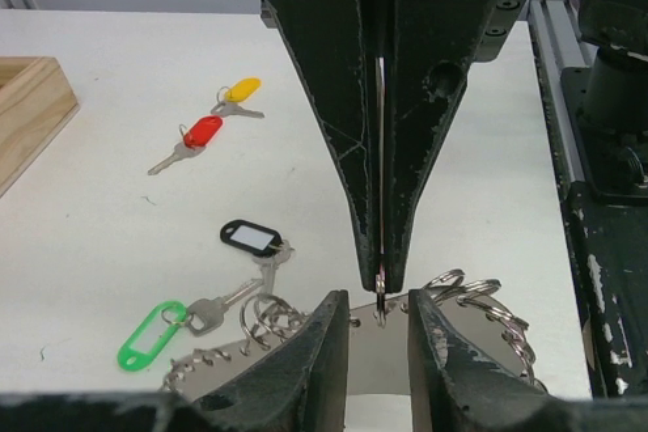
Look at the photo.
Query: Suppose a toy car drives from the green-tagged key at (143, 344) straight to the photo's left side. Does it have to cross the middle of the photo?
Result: No
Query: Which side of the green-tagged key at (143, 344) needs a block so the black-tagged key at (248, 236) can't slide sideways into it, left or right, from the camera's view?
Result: Right
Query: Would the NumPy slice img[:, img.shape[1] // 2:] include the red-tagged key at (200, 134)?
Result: No
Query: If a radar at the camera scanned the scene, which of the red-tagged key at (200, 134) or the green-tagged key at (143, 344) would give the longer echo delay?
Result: The red-tagged key
